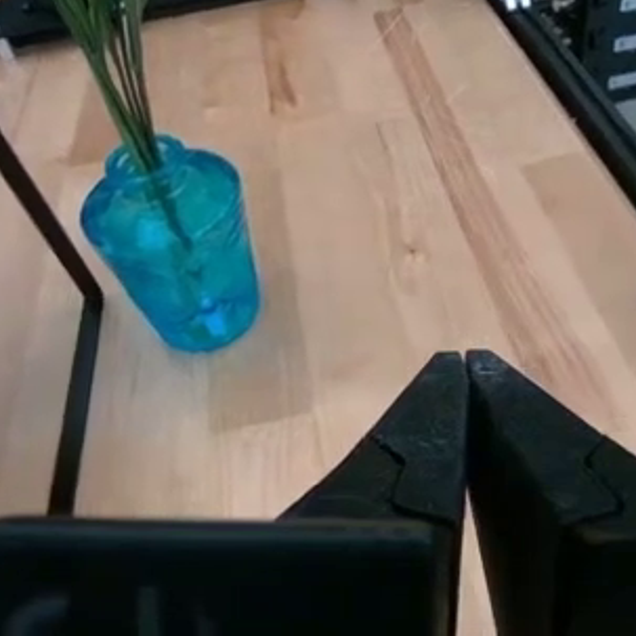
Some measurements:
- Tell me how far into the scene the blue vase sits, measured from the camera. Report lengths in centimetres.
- 29.5 centimetres
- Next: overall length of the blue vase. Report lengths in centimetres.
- 10.7 centimetres
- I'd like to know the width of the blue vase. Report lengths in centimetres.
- 6.8 centimetres
